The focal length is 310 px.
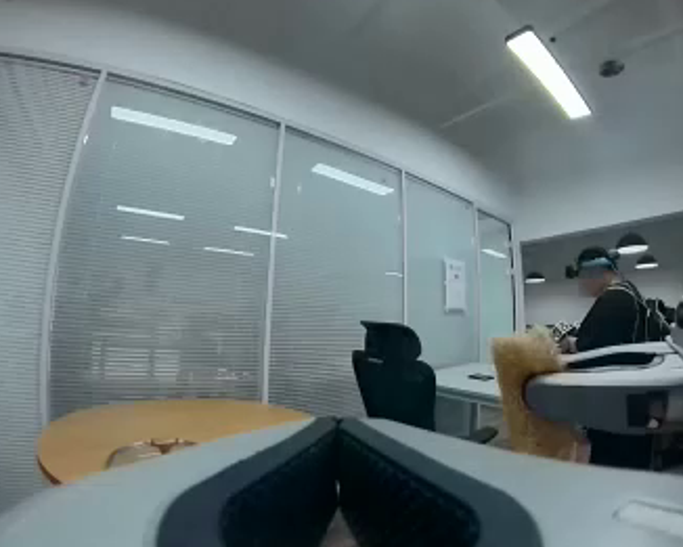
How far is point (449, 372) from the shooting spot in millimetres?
2457

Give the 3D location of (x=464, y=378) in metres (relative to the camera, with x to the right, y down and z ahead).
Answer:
(0.902, 0.775, 2.194)

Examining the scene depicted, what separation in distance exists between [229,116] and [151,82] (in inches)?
19.65

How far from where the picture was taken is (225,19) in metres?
1.763

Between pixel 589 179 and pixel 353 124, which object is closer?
pixel 353 124

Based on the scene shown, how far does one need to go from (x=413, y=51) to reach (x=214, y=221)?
2.397m

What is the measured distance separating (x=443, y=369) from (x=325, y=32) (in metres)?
3.046

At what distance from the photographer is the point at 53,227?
3.825 ft

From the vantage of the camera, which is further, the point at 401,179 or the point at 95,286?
the point at 401,179

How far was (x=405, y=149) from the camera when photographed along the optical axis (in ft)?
8.780

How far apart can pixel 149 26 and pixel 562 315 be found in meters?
4.920

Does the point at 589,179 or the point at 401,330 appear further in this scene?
the point at 589,179

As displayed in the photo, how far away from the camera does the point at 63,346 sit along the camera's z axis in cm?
115.9

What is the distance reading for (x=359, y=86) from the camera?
2.442 meters

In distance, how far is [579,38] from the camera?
2.095 meters

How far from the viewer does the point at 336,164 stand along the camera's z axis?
2178 mm

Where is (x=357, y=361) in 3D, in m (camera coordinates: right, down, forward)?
(0.080, 0.447, 1.569)
